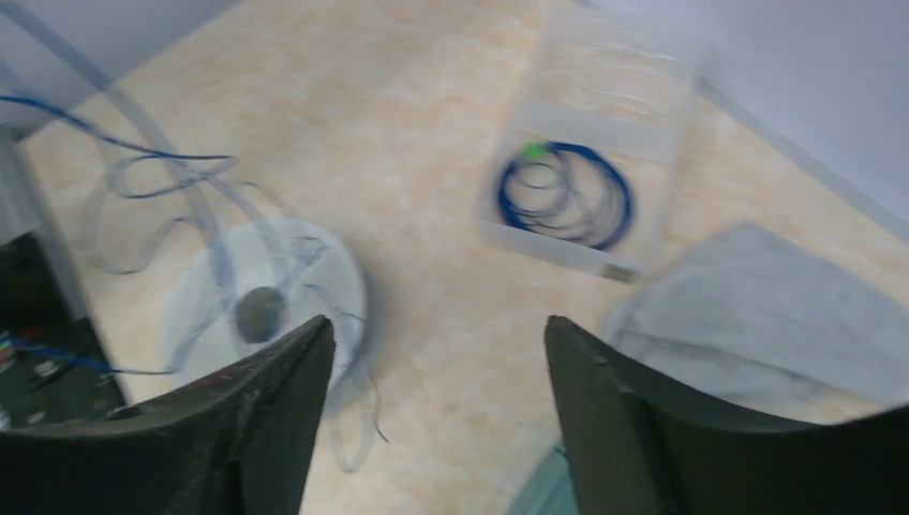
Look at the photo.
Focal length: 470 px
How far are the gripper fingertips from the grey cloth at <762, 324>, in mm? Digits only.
356
